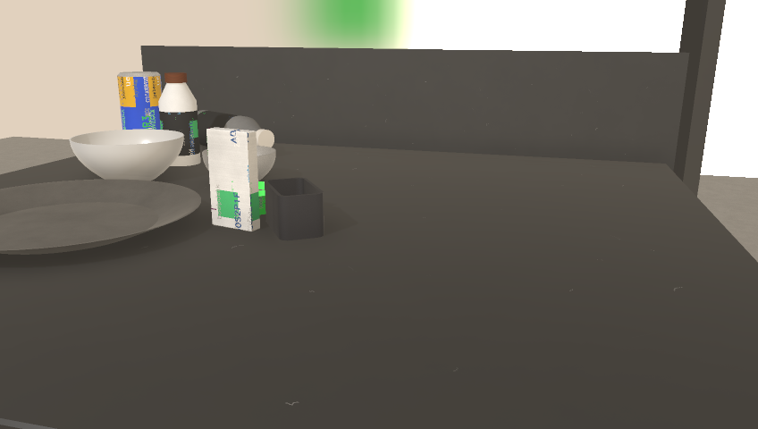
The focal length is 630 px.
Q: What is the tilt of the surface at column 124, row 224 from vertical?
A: 90 deg
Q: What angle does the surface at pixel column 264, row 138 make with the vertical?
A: 1 deg
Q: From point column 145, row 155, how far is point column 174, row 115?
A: 13.9 centimetres
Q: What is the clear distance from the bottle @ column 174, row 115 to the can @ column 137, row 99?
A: 10.9 centimetres
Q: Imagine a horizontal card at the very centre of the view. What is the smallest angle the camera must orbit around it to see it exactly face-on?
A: 74 deg
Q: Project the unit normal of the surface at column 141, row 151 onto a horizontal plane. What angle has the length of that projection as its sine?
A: 77 deg
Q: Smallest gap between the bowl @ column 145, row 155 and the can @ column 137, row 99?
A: 15.2 centimetres
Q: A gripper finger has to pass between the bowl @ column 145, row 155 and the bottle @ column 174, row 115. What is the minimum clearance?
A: 1.9 centimetres
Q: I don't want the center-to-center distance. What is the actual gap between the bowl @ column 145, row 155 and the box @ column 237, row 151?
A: 18.7 centimetres
